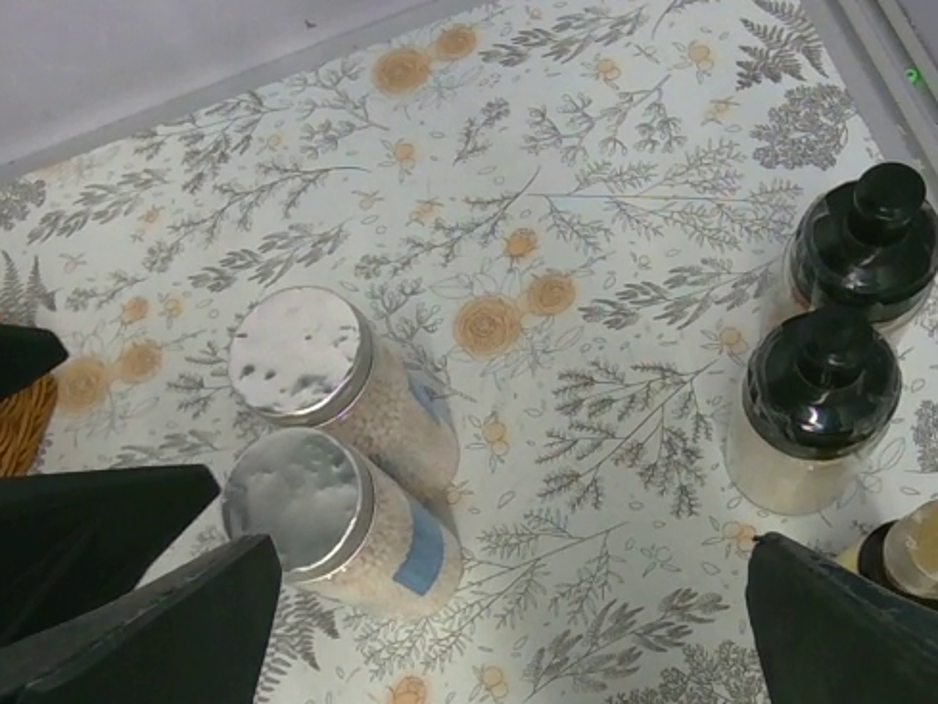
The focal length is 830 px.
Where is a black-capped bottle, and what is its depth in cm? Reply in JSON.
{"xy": [818, 405], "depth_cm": 31.5}
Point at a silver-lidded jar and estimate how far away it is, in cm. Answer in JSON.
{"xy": [315, 371], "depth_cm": 32.0}
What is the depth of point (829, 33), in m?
0.50
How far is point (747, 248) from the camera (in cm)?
46.6
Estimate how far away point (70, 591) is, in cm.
20.3
